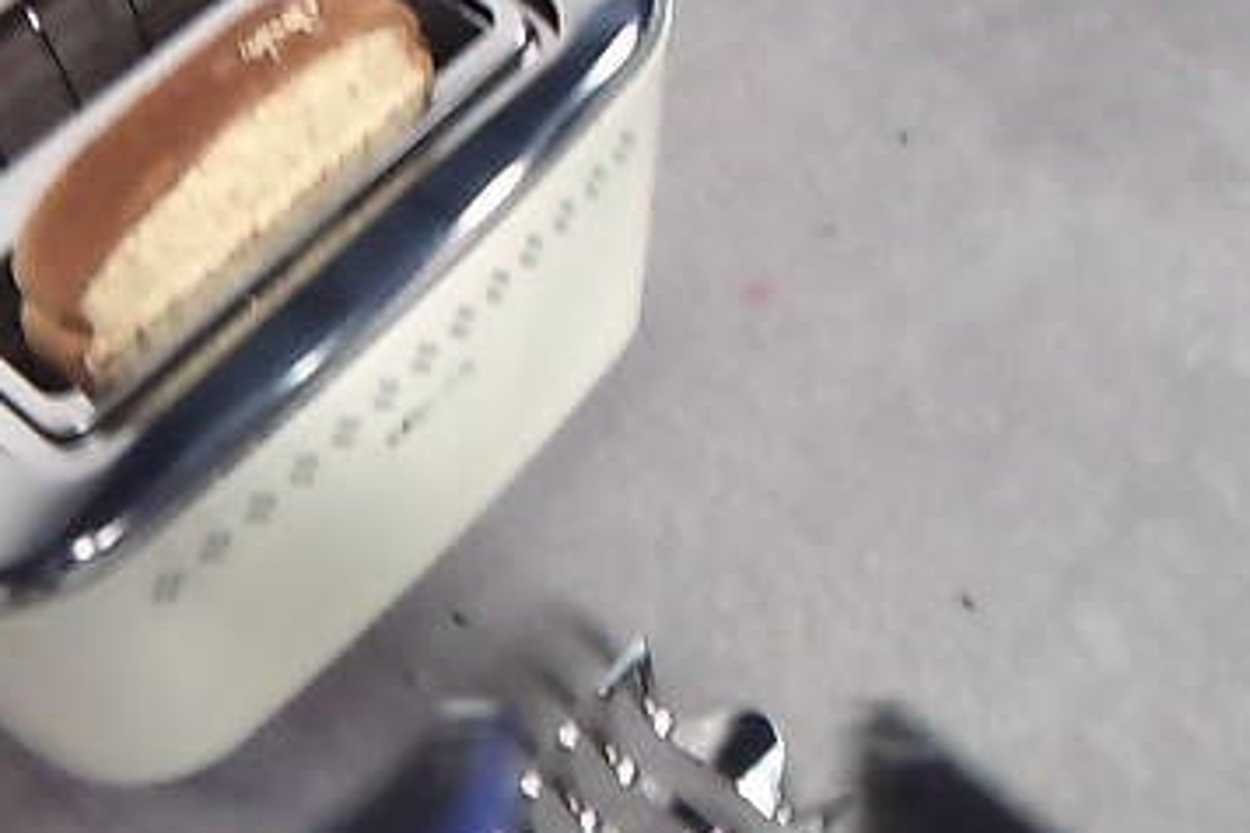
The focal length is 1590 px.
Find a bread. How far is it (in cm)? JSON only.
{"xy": [253, 138], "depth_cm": 32.9}
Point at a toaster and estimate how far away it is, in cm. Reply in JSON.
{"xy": [138, 558], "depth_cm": 34.4}
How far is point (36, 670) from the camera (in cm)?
36.8
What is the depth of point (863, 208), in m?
0.594
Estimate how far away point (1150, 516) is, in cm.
54.7
